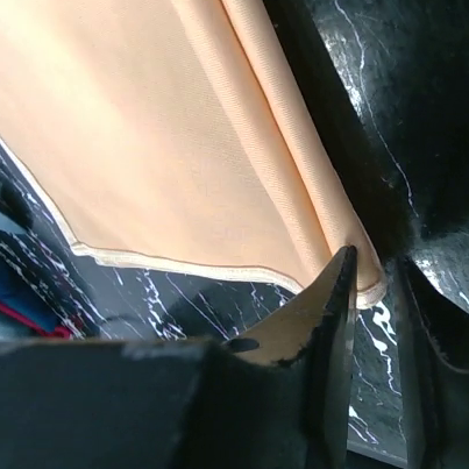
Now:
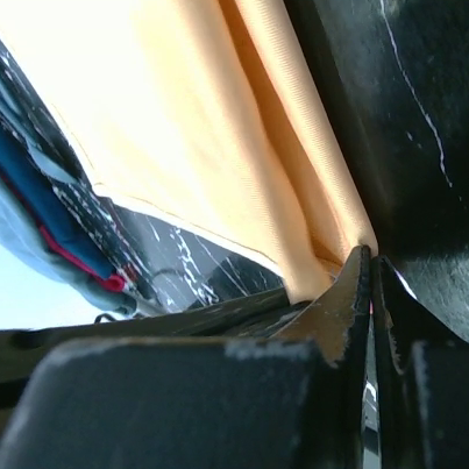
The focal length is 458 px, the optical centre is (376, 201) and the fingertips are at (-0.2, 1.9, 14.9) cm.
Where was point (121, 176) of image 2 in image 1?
[100, 229]
